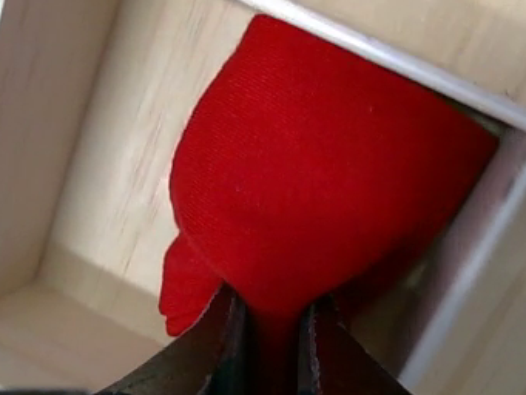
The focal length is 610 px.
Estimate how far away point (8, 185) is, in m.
0.152
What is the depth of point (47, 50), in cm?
14.2
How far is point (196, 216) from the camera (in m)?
0.132
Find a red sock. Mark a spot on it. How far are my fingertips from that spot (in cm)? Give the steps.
Where the fingertips would meet: pixel (283, 291), depth ≈ 14.9 cm
Red sock: pixel (321, 168), depth ≈ 12.6 cm
Ahead = object depth - fingertip depth = 12.6 - 14.9 = -2.3 cm
Right of the fingertips ≈ 0.9 cm
Down from the fingertips ≈ -2.8 cm
Distance = sqrt(ahead^2 + right^2 + down^2) = sqrt((-2.3)^2 + 0.9^2 + (-2.8)^2) = 3.7 cm
